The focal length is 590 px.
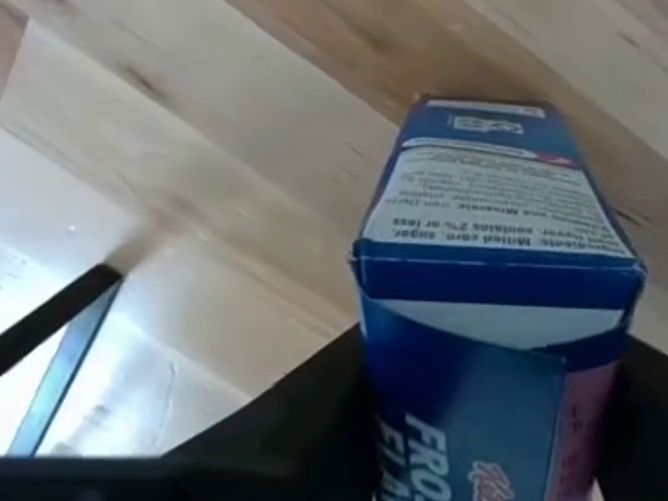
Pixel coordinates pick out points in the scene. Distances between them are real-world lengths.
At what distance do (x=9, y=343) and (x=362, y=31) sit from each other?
147 millimetres

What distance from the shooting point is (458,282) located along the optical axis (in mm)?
71

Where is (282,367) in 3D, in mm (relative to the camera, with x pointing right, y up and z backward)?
(-20, -48, -250)

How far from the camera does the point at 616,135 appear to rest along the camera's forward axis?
17.5 cm

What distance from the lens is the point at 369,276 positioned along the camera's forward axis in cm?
7.4

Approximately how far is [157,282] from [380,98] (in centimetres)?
11.9

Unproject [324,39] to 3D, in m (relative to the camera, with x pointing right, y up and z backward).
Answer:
(-0.003, 0.068, -0.190)

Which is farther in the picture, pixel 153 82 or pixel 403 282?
pixel 153 82

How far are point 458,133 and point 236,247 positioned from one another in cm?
12.9

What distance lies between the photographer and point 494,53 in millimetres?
176

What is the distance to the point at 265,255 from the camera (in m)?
0.229

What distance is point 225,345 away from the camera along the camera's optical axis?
0.253 metres

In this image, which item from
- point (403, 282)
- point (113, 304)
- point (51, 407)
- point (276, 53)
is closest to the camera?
point (403, 282)

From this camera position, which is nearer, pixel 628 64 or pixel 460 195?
pixel 460 195

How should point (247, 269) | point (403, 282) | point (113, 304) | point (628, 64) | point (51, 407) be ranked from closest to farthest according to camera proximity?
point (403, 282) < point (628, 64) < point (247, 269) < point (113, 304) < point (51, 407)

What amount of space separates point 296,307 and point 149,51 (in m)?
0.104

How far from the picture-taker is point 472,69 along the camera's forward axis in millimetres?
180

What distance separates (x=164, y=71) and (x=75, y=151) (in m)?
0.050

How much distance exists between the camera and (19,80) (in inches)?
8.95

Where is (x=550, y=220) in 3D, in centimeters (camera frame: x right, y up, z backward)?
(3.0, 0.4, -7.8)

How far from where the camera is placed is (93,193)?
239 mm

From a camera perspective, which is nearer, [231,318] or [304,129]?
[304,129]

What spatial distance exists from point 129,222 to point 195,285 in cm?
3.4
